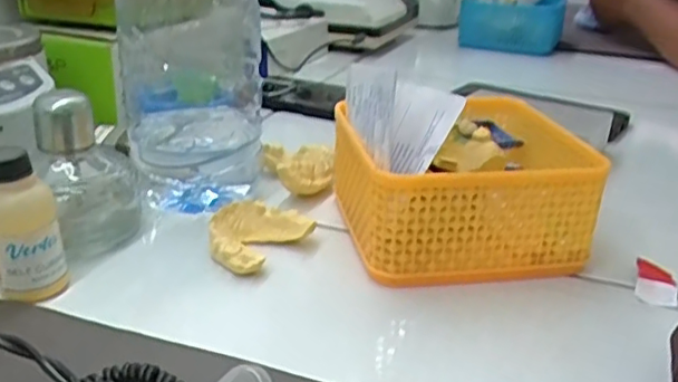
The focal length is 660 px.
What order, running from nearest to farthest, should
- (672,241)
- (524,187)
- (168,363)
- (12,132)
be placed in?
1. (168,363)
2. (524,187)
3. (12,132)
4. (672,241)

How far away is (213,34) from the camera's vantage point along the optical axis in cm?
41.7

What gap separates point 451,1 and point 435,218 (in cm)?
70.8

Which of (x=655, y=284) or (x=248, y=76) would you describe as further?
(x=248, y=76)

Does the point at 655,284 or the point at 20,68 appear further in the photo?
the point at 20,68

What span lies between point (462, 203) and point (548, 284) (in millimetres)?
71

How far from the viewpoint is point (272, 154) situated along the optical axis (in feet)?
1.571

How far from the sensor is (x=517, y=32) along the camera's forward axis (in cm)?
82.5

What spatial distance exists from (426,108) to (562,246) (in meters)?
0.104

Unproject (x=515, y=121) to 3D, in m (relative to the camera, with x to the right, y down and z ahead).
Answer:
(0.116, -0.046, 0.436)

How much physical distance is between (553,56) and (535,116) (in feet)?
1.554

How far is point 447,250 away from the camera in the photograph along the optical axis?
0.345 meters

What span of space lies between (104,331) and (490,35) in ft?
2.210

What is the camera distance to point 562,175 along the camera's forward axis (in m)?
0.335

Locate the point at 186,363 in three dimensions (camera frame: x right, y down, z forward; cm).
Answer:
(-6.7, 7.6, 29.2)

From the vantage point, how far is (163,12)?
37.2 centimetres

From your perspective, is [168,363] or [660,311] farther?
[660,311]

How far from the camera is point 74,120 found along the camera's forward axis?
0.360 metres

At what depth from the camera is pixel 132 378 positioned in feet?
0.822

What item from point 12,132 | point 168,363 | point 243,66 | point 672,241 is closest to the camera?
point 168,363

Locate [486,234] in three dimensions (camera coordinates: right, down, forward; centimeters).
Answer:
(7.7, 2.2, 34.5)

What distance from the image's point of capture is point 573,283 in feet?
1.180
